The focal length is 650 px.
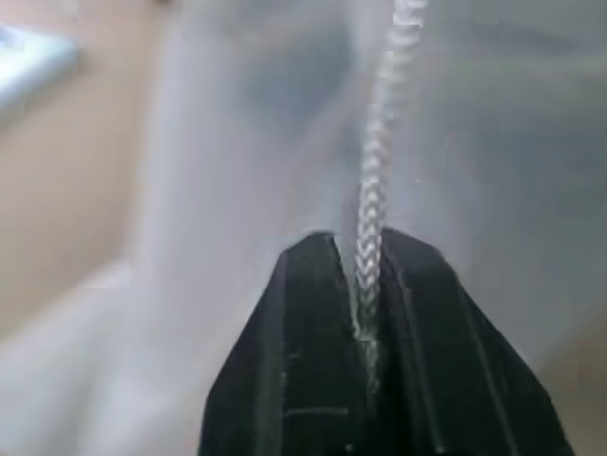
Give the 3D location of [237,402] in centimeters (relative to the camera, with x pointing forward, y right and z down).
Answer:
(6.3, -0.6, 1.7)

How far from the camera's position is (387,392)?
69 mm

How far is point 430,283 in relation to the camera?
2.95 inches

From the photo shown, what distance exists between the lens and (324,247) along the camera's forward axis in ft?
0.267

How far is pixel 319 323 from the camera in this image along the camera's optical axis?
0.224 feet

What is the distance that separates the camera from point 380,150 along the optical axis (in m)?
0.086

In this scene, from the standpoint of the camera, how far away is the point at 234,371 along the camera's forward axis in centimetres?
6.7

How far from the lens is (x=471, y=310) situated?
0.072 m

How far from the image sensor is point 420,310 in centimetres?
7.1

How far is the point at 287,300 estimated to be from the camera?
0.237ft

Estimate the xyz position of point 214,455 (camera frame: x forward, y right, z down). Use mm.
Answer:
(59, -8, 21)

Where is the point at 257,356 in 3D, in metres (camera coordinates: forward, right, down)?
(0.067, -0.005, 0.013)
